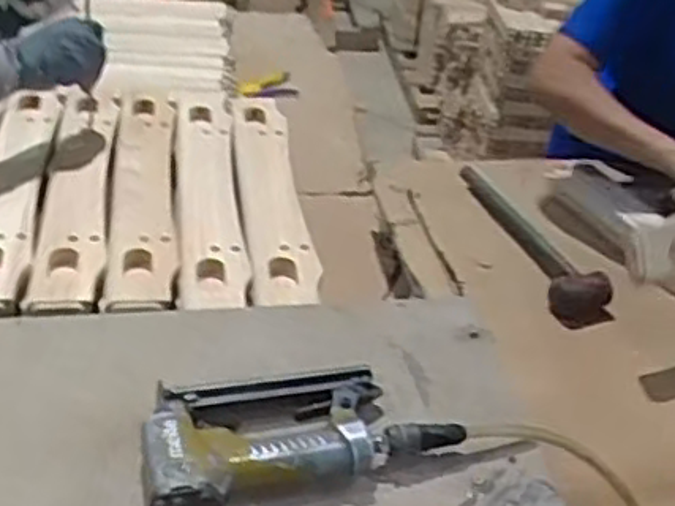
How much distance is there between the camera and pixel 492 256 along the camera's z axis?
45.50 inches

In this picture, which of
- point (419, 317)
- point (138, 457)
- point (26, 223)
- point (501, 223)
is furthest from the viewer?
point (501, 223)

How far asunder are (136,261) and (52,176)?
21.3 centimetres

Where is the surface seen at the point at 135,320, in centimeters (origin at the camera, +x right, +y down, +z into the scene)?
(-18.4, 6.1, 82.4)

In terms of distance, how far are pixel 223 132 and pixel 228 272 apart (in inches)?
14.03

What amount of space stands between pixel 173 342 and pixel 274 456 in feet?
0.582

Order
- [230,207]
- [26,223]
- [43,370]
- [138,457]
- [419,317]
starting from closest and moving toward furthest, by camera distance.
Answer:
1. [138,457]
2. [43,370]
3. [419,317]
4. [26,223]
5. [230,207]

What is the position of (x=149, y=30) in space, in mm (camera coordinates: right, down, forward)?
(-361, -426, 1738)

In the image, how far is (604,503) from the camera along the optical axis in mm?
841

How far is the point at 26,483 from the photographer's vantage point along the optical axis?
680 millimetres

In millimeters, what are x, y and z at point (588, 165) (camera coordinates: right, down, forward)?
(358, -125, 1288)

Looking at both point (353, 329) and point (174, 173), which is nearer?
point (353, 329)

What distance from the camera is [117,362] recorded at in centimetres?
78.0

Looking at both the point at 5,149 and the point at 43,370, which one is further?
the point at 5,149

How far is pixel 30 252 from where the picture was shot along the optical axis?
3.141ft

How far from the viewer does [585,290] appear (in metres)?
1.069

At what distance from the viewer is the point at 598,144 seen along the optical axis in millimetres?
1221

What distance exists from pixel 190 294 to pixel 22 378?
0.712 ft

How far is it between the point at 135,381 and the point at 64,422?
2.61 inches

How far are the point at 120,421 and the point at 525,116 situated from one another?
1.626m

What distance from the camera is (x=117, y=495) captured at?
2.180ft

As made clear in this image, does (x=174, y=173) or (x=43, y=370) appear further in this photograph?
(x=174, y=173)

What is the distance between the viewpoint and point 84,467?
69.1 centimetres
